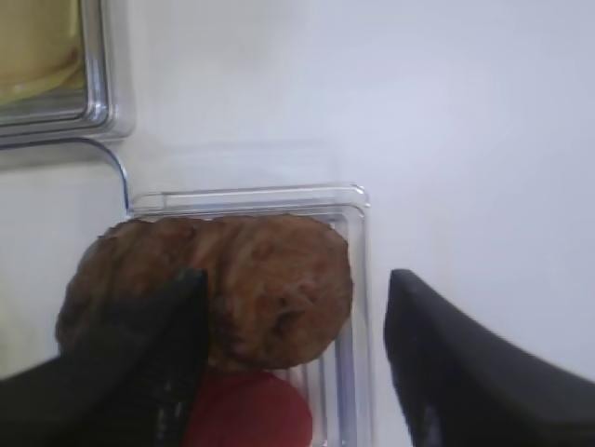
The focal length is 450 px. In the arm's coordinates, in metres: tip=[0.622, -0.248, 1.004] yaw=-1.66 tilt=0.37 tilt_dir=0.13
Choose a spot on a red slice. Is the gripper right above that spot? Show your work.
Red slice: pixel (243, 410)
Where the gripper would land: (318, 248)
Error right in the picture ~ -0.042 m
Error up in the picture ~ -0.092 m
Picture right, in the arm's axes = (cos(yaw), sin(yaw)) = (cos(-1.66), sin(-1.66)) = (-0.089, -0.996)
Picture up, in the arm's axes = (-sin(yaw), cos(yaw)) = (0.996, -0.089)
Move = error right * picture right + error up * picture up = -0.042 * (-0.089, -0.996) + (-0.092) * (0.996, -0.089) = (-0.088, 0.050) m
Target = tip + move = (0.622, -0.248) + (-0.088, 0.050) = (0.534, -0.198) m
Length of the move = sqrt((-0.088)**2 + 0.050**2) = 0.101 m
Lined up (within 0.02 m)? 0.101 >= 0.02, so no
